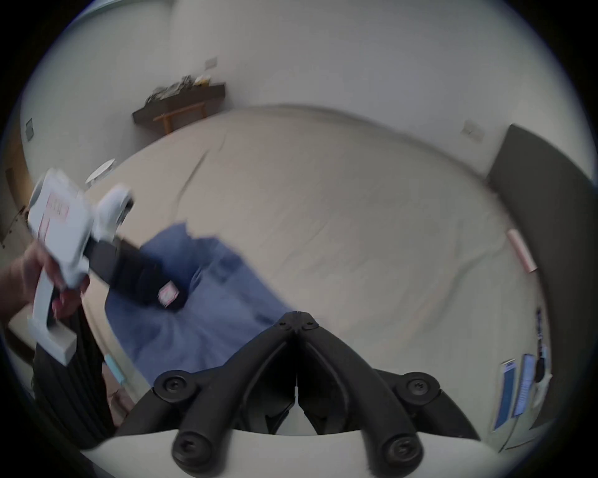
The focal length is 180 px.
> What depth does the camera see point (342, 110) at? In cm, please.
Around 100.2 centimeters.
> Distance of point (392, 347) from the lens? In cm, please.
Around 17.8 centimeters.
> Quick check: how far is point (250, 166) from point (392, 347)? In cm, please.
Around 48.4 centimeters.
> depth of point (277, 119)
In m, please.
Around 0.796 meters.
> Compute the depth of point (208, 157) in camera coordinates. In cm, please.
Around 47.2 centimeters.
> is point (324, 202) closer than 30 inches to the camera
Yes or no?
Yes.
